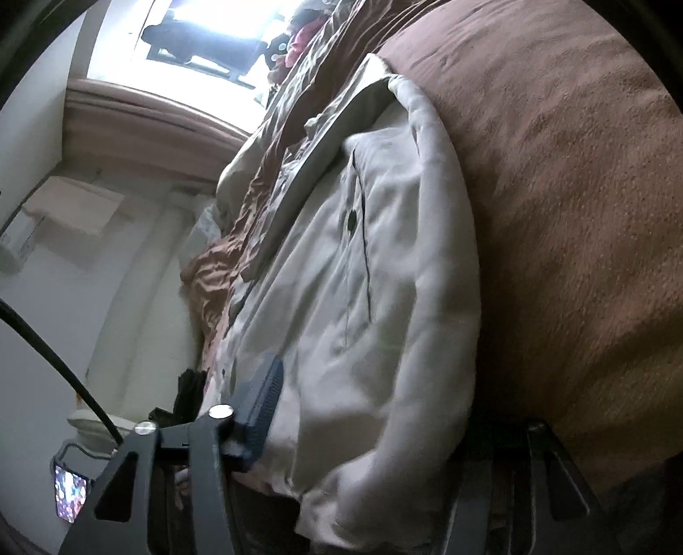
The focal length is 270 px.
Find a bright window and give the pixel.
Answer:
(224, 12)

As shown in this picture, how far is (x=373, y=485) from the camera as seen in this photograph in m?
0.058

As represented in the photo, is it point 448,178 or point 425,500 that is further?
point 448,178

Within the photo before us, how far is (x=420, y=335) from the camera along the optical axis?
0.236ft

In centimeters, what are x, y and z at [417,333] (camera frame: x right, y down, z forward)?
(2.1, 1.5, 7.3)

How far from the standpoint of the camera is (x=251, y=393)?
0.087 m

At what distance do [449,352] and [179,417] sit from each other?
23.29 inches

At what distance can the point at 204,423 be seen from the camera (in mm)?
69

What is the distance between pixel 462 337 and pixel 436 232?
0.110 feet

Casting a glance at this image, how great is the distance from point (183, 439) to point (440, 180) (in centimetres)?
12.4

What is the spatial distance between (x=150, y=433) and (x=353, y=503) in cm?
6.8

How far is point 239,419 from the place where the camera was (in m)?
0.073

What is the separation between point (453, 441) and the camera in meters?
0.058

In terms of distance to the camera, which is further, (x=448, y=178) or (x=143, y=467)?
(x=448, y=178)

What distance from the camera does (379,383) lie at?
0.300ft

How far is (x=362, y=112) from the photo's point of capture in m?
0.198

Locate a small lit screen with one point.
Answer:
[69,497]

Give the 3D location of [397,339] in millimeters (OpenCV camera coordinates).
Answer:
(20, 22, 94)
